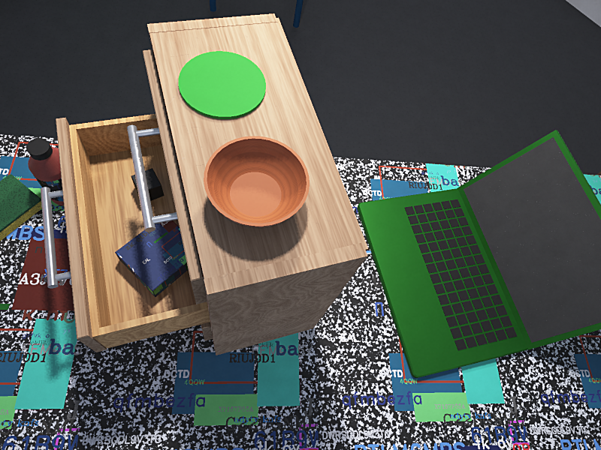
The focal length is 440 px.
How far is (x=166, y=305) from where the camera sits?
1.861ft

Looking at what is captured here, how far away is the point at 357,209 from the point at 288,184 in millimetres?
387

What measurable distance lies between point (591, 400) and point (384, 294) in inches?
14.62

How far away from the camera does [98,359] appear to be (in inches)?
24.92

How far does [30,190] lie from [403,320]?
25.00 inches

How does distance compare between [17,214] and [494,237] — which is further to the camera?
[494,237]

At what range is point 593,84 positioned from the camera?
2.15 m

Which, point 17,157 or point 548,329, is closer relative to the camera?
point 548,329

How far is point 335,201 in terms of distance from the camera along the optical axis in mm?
449

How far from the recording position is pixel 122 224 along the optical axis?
0.61 m

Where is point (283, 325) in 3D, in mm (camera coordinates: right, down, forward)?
(-23, 138, 605)

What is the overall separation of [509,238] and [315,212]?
0.48 m

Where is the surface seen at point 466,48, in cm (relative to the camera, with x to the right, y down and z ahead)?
(80.4, -85.5, 212.9)

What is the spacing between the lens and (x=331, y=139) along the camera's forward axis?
1.77m

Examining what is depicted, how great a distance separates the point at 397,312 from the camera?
71.8 cm

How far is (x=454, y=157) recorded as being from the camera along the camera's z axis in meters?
1.82

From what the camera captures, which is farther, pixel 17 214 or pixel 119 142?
pixel 17 214

